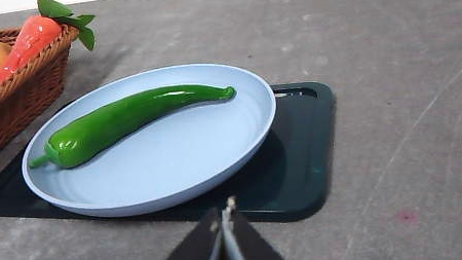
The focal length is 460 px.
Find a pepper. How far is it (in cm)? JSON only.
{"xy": [131, 119], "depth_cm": 38.9}
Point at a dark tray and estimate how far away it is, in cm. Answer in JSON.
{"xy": [303, 163], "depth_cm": 32.4}
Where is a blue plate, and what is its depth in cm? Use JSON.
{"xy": [193, 163], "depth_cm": 34.4}
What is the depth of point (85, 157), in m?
0.365
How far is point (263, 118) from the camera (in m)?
0.352
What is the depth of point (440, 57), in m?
0.410
